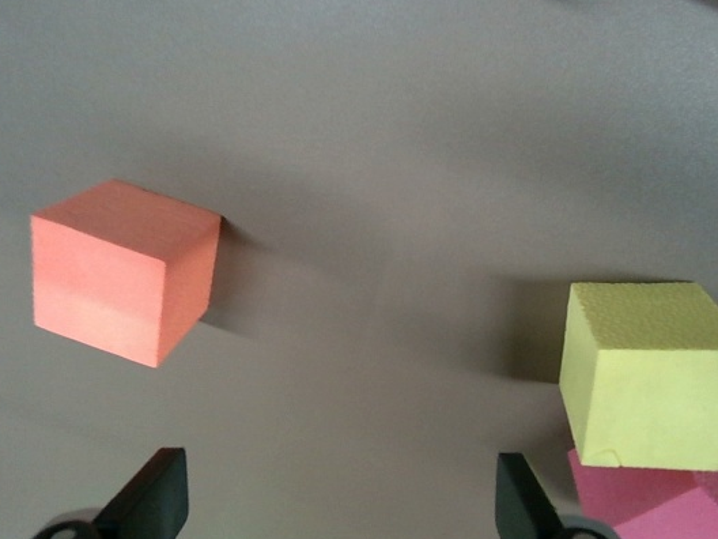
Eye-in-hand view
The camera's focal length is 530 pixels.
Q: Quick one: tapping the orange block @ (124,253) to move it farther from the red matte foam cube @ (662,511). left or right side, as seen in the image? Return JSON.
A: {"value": "right"}
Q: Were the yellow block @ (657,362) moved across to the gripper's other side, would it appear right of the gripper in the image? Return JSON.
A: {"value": "no"}
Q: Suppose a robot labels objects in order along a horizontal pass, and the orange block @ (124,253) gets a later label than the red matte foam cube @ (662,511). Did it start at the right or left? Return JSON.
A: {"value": "right"}
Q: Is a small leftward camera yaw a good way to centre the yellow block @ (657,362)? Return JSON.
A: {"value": "no"}
